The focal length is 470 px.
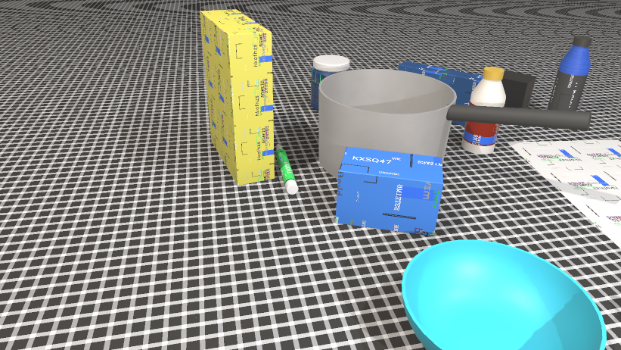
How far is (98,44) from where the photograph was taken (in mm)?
1299

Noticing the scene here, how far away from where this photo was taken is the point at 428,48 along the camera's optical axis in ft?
4.43

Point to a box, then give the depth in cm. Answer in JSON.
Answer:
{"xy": [389, 191], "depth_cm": 54.3}

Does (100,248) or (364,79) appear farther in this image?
(364,79)

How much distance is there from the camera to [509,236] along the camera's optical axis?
564mm

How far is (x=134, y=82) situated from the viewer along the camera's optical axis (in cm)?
102.5

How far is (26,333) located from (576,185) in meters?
0.70

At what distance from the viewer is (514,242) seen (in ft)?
1.82

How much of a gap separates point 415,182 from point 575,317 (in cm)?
20.4

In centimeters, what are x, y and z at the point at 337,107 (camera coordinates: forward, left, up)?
(62.6, -3.7, 9.1)

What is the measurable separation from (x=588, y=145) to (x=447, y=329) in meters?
0.55

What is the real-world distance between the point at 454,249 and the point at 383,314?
9.7 cm

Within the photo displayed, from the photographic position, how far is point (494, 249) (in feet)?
1.53

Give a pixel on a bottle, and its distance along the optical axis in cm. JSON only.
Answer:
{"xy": [571, 76], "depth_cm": 84.5}

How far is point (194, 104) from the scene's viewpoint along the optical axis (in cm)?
92.0

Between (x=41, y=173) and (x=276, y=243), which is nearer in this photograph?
(x=276, y=243)

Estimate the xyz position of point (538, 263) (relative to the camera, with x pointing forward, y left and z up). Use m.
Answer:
(0.448, -0.221, -0.086)

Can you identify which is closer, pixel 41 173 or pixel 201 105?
pixel 41 173

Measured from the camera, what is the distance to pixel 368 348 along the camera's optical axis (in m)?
0.41
